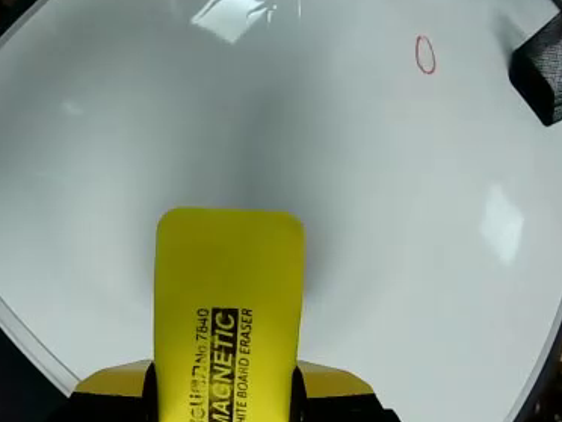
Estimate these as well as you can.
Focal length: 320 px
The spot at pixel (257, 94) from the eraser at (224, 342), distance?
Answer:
~0.155 m.
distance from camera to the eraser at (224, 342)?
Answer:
~0.088 m.
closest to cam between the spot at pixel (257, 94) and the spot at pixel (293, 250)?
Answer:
The spot at pixel (293, 250).
